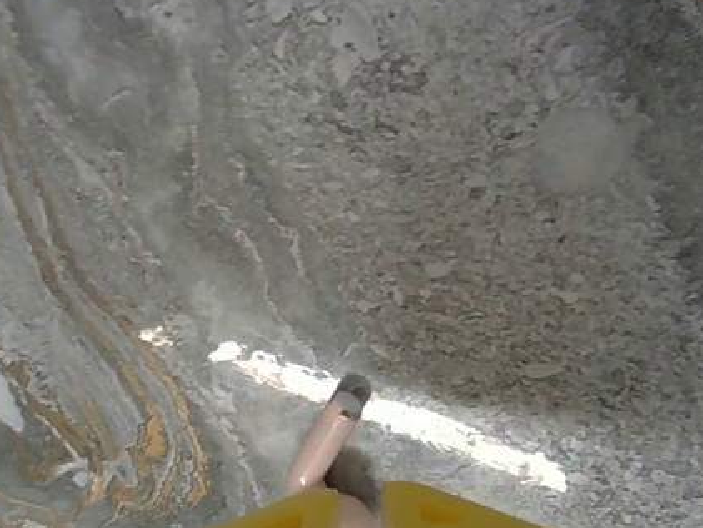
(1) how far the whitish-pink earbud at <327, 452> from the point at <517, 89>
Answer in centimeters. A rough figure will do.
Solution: Roughly 7 cm.
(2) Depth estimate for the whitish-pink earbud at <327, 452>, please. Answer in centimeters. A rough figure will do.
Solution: Roughly 11 cm.
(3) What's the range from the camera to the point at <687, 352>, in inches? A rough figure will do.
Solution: Roughly 4 in.
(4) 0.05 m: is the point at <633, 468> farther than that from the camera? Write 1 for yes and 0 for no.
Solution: 1
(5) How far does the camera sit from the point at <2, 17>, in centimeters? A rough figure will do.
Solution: Roughly 11 cm.
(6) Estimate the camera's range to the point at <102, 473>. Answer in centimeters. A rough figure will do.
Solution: Roughly 14 cm.
